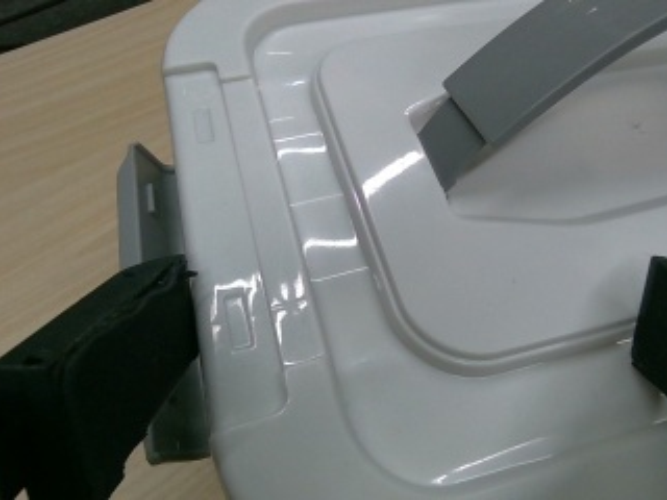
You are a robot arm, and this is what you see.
<question>Does the spot at pixel column 307, row 309 sit beyond the 38 millimetres mark from the camera? True or false?</question>
<answer>True.</answer>
<question>Give me the depth of the grey side latch. Tell me briefly.</question>
<answer>I'd say 111 millimetres.</answer>
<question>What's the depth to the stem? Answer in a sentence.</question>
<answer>I can't answer that: there isn't a stem in the photo.</answer>
<question>Can you see the lid? True or false?</question>
<answer>True.</answer>
